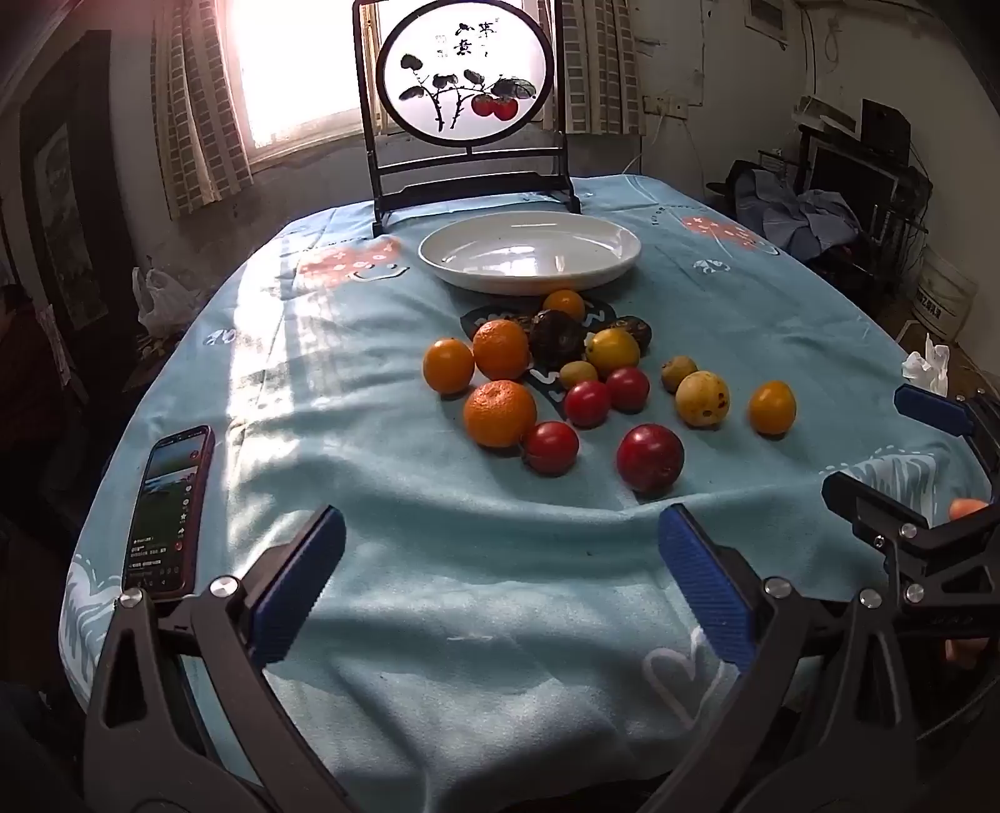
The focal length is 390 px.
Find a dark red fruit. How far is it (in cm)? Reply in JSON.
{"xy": [650, 453], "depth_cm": 19.4}
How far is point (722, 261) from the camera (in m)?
0.42
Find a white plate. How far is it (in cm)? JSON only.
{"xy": [505, 252], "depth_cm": 46.1}
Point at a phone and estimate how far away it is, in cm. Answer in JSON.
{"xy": [182, 489], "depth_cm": 21.2}
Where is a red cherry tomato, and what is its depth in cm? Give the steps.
Location: (550, 447)
Endpoints: (522, 448), (578, 448)
Apparent size = 578 − 522 = 56 px
Physical size ≈ 3.3 cm
Depth = focal length × physical size ÷ apparent size = 390 × 3.3 ÷ 56 = 23.0 cm
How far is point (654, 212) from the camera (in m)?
0.58
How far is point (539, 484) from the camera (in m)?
0.22
